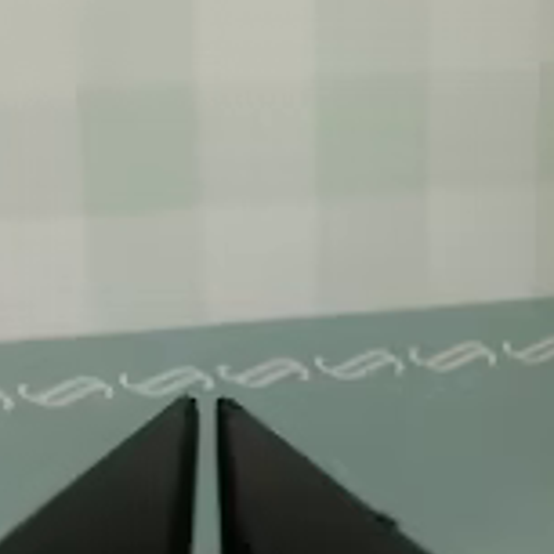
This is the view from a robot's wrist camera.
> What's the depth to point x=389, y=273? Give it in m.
0.316 m.
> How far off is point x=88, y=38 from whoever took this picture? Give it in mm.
282 mm.
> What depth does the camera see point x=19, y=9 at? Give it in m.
0.276 m.
